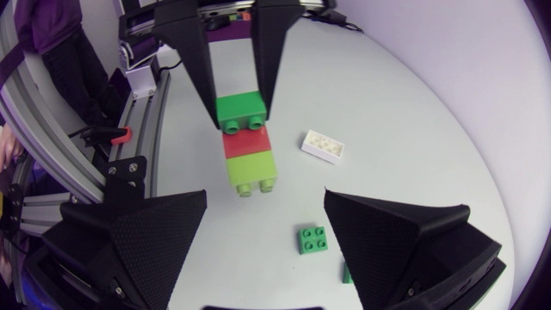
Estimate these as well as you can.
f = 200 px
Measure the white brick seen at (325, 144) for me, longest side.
0.066 meters.
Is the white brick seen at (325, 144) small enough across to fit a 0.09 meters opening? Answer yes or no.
Yes.
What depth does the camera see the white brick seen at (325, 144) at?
0.306 meters.
